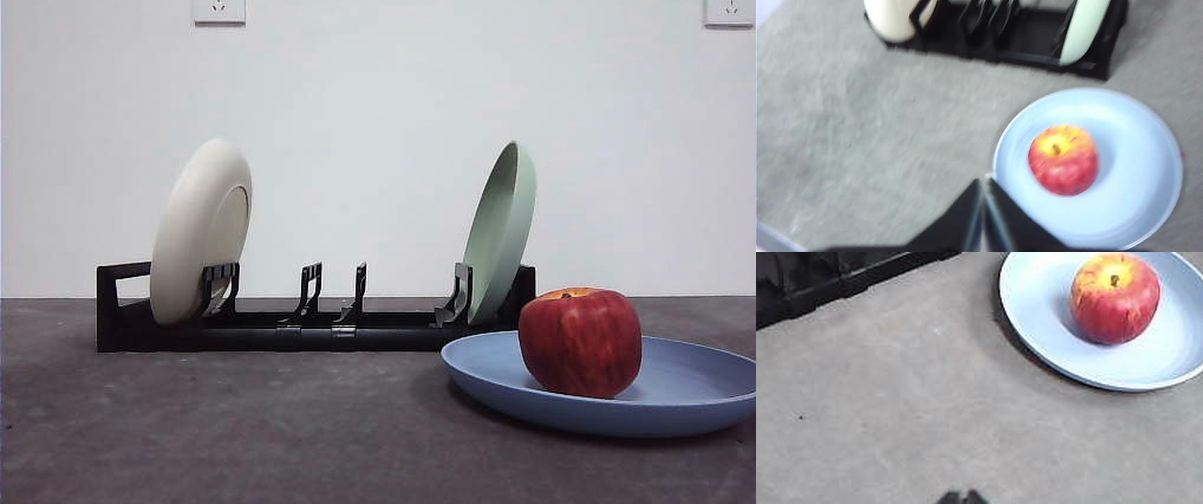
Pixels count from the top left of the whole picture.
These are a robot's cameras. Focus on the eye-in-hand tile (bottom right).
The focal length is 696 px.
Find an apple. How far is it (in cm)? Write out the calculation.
Position in the image: (1117, 297)
Edges: (1099, 343), (1128, 253)
Size in pixels = √((1128 − 1099)² + (343 − 253)²) = 95 px
Physical size ≈ 8.3 cm
Depth = focal length × physical size ÷ size in pixels = 696 × 8.3 ÷ 95 = 60.8 cm
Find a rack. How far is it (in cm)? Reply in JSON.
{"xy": [767, 264], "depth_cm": 59.1}
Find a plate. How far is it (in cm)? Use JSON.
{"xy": [1180, 332], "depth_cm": 62.0}
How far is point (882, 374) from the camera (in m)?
0.558
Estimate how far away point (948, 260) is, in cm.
65.0
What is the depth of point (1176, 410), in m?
0.571
